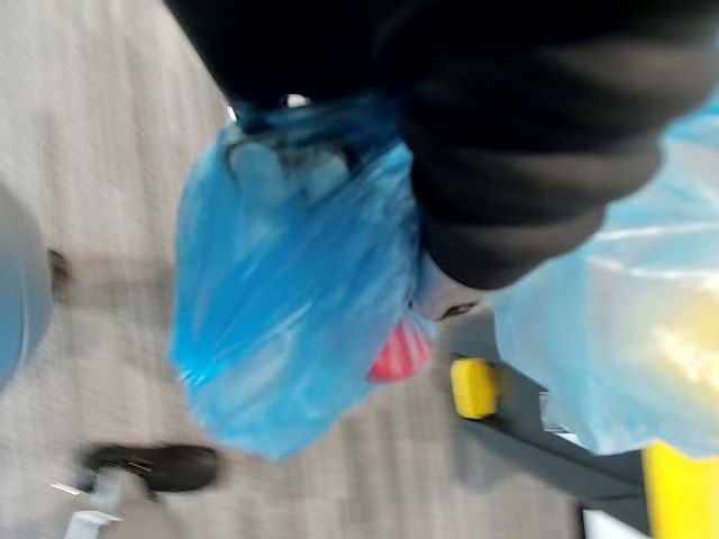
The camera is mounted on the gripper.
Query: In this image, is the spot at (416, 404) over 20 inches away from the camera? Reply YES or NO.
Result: YES.
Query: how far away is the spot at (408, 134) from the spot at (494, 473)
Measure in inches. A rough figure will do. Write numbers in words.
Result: Thirty-eight inches.
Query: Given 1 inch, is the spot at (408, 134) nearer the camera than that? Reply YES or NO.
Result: NO.
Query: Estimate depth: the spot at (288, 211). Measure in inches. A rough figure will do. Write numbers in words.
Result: Three inches.
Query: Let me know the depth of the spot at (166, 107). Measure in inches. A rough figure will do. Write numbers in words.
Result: Twenty-three inches.
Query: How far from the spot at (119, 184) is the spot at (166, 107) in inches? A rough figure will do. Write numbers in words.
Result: Six inches.
